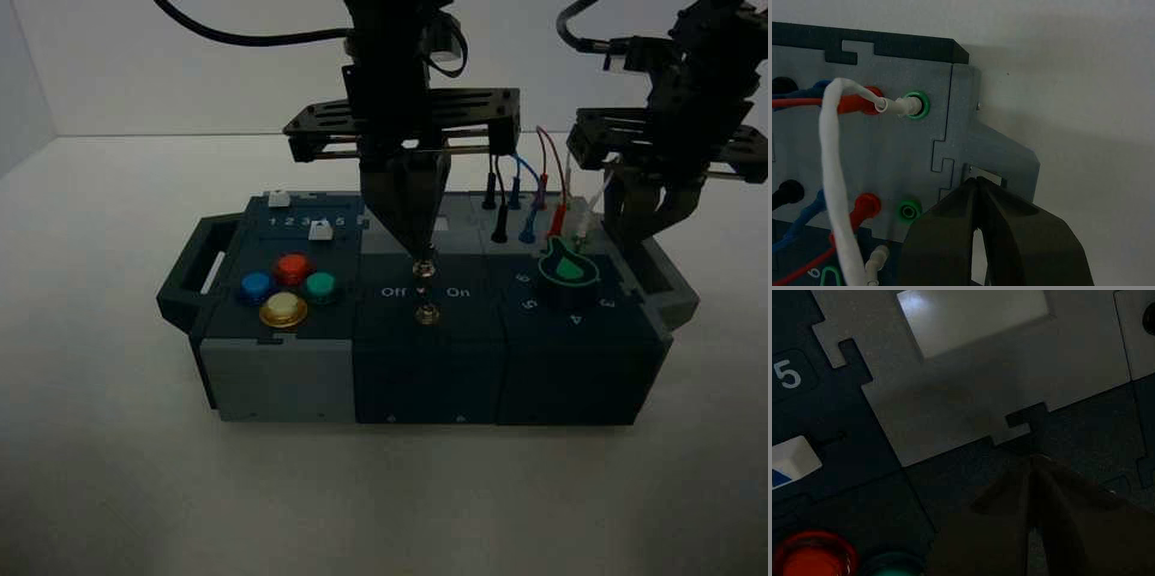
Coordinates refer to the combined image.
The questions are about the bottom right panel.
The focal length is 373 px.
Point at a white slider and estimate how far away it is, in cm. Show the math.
Location: (785, 463)
Edge pixels: (776, 444), (792, 482)
Apparent size = √((792 − 776)² + (482 − 444)²) = 41 px
True size ≈ 1.4 cm
Depth = focal length × true size ÷ apparent size = 373 × 1.4 ÷ 41 = 12.7 cm
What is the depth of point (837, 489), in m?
0.139
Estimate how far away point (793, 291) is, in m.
0.115
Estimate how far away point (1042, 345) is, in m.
0.135
